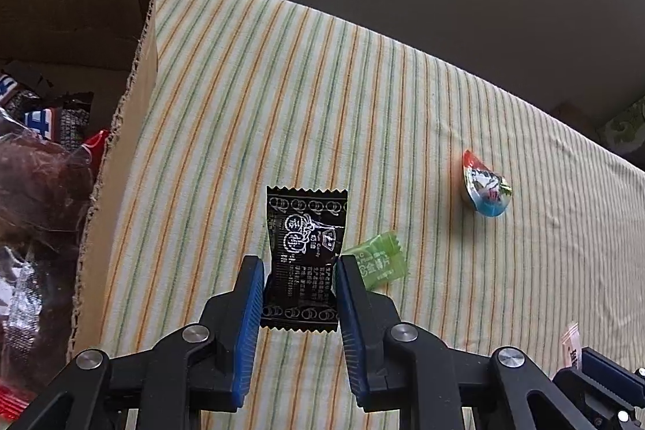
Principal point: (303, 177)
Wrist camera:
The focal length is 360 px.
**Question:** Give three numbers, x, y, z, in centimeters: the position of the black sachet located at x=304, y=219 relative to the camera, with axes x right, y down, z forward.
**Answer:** (0.2, 1.5, 11.7)

